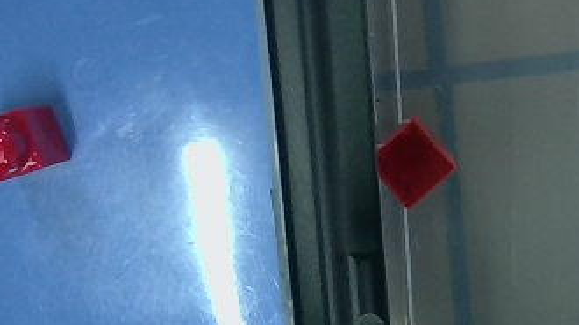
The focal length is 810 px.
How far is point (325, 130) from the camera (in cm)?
26.4
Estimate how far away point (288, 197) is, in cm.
26.8
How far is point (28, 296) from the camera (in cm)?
45.1
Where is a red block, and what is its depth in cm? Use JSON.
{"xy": [14, 144], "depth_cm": 39.1}
